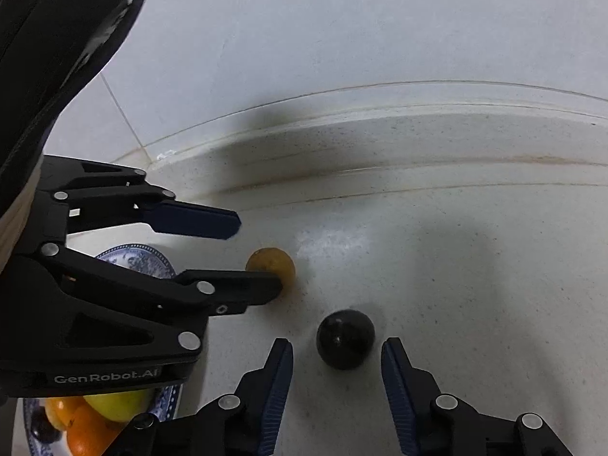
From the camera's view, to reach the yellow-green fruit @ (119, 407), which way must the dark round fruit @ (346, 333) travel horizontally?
Left.

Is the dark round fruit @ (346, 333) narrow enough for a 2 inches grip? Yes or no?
Yes.

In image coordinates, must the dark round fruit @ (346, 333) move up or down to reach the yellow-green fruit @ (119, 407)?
Down.

